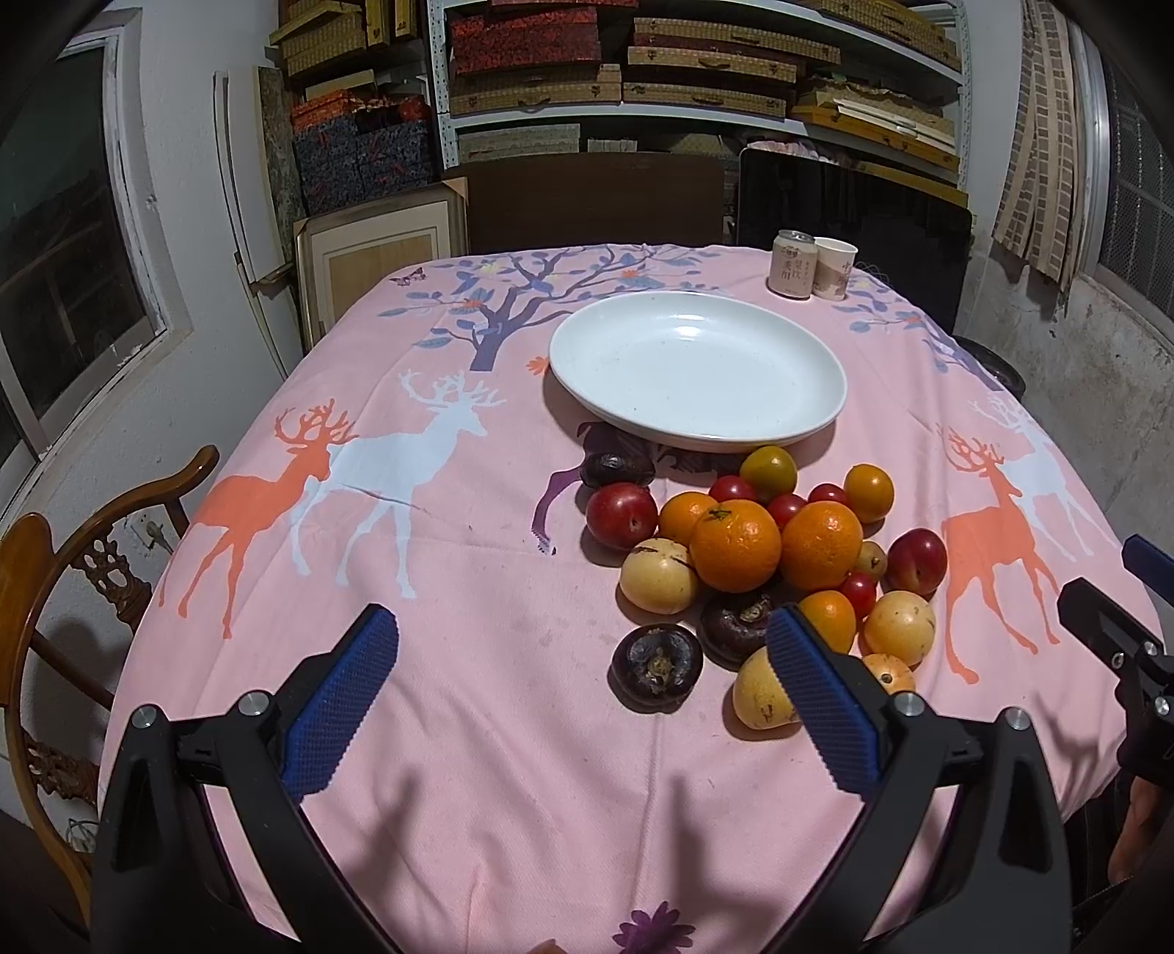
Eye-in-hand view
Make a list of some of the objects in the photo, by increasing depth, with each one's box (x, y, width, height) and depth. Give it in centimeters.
- pale yellow fruit: [862, 653, 54, 42]; 16.0 cm
- pale yellow fruit: [732, 647, 67, 84]; 16.2 cm
- pale yellow fruit: [864, 591, 72, 76]; 17.9 cm
- orange fruit: [798, 590, 59, 63]; 18.3 cm
- orange fruit: [779, 501, 84, 90]; 18.9 cm
- orange fruit: [689, 499, 92, 94]; 19.5 cm
- red cherry tomato: [839, 571, 39, 52]; 20.0 cm
- pale yellow fruit: [619, 538, 82, 78]; 21.4 cm
- orange fruit: [657, 491, 60, 55]; 24.2 cm
- orange fruit: [843, 464, 51, 59]; 24.5 cm
- red cherry tomato: [767, 493, 40, 38]; 24.9 cm
- red cherry tomato: [808, 483, 39, 23]; 25.3 cm
- red cherry tomato: [709, 475, 48, 28]; 26.1 cm
- white oval plate: [549, 291, 298, 160]; 39.0 cm
- paper cup: [812, 237, 46, 64]; 50.2 cm
- wooden picture frame: [295, 180, 173, 173]; 123.4 cm

